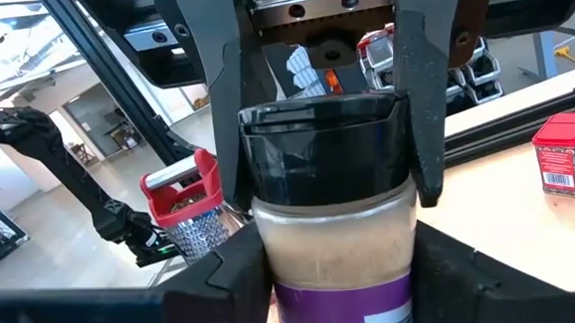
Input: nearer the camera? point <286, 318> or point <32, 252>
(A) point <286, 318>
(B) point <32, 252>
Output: A
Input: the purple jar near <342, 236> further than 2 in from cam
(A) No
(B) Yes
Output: B
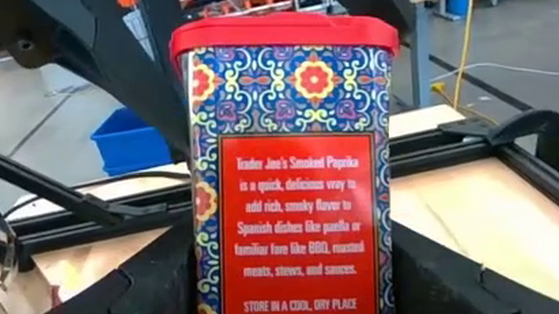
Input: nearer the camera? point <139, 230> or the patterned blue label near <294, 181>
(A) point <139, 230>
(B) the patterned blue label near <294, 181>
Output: B
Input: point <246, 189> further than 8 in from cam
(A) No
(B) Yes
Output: A
